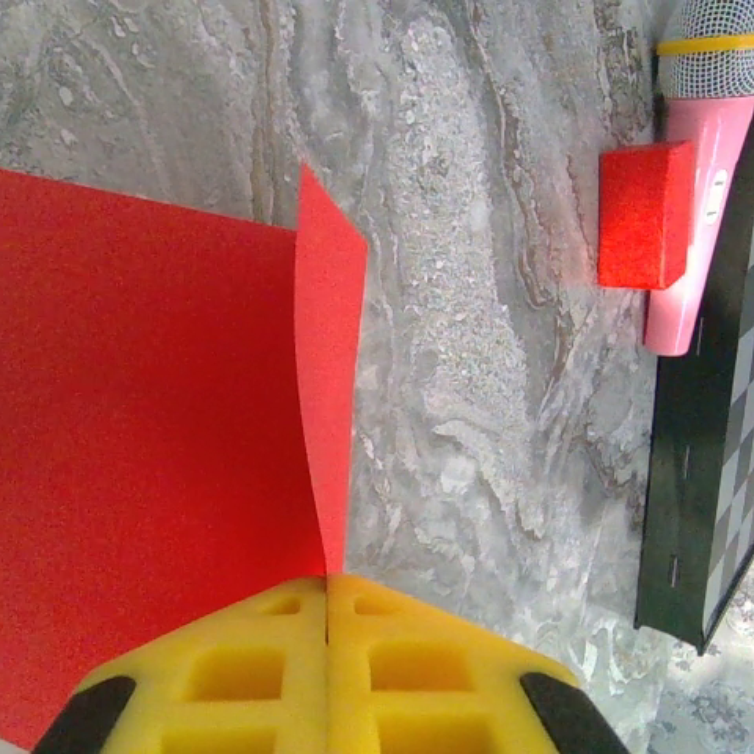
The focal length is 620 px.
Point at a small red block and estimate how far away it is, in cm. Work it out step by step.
Location: (647, 181)
Opposite edges: (645, 288), (647, 145)
Size in the image = √((647 - 645)² + (288 - 145)²) = 143 px
Real size ≈ 6.1 cm
Depth = focal length · real size / size in the image = 620 · 6.1 / 143 = 26.4 cm
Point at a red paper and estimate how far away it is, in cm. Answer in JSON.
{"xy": [145, 494], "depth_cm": 11.1}
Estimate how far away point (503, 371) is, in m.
0.24
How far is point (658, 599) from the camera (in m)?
0.41
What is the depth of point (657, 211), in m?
0.26
